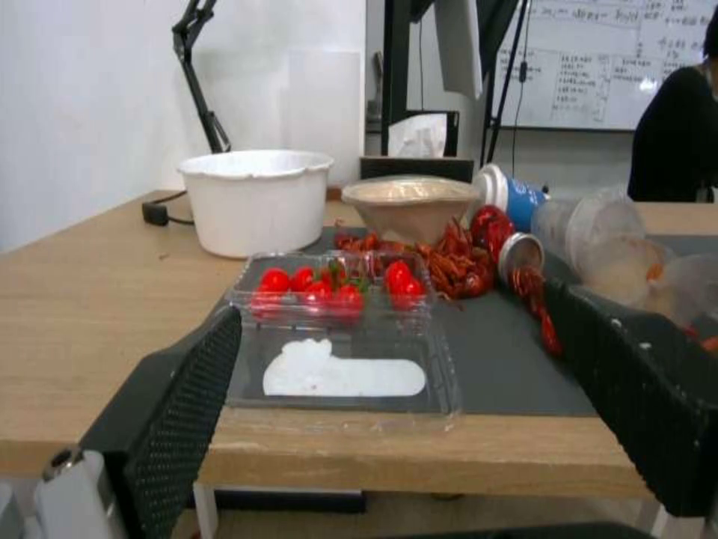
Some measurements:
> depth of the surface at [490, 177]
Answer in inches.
Roughly 21.4 inches from the viewpoint.
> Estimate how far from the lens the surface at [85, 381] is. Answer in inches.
Approximately 10.9 inches.
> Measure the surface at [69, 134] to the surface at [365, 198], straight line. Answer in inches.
roughly 30.4 inches
